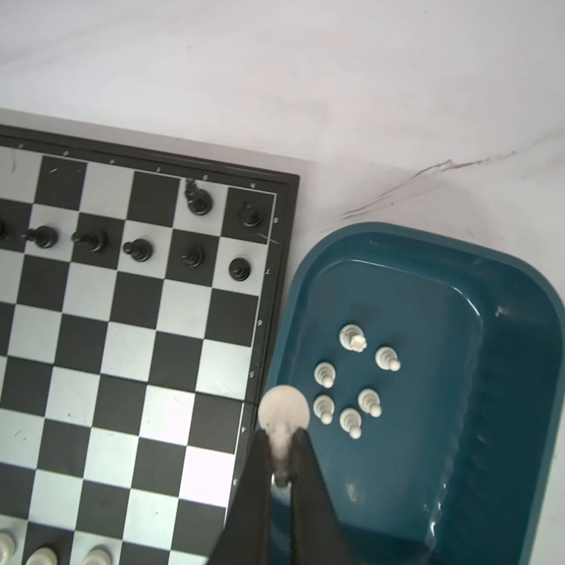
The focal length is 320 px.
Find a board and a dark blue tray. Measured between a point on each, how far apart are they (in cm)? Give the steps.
Board: at (58, 373), depth ≈ 23.2 cm
Dark blue tray: at (438, 483), depth ≈ 24.0 cm
Offset in the image plane ≈ 29.4 cm
Depth offset = 24.0 − 23.2 = 0.8 cm
Total distance = √(offset in the image plane² + depth offset²) = √(29.4² + 0.8²) = 29.4 cm
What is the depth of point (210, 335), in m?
0.23
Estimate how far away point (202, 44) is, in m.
0.26
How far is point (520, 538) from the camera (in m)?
0.18
